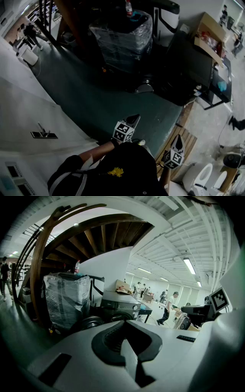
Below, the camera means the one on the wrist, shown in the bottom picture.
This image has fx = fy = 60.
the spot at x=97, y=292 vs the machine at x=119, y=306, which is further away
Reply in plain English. Looks like the spot at x=97, y=292.
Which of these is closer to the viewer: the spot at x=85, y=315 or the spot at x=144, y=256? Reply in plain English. Closer: the spot at x=85, y=315
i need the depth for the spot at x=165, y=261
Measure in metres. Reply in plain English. 2.12 m or so.
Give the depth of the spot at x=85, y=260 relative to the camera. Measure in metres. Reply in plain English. 1.52 m or so.
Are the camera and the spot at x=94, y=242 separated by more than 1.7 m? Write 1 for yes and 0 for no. 0
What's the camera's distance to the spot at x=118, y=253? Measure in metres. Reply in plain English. That's 1.75 m.
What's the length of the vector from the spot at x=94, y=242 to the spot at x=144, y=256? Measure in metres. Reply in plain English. Approximately 2.30 m.
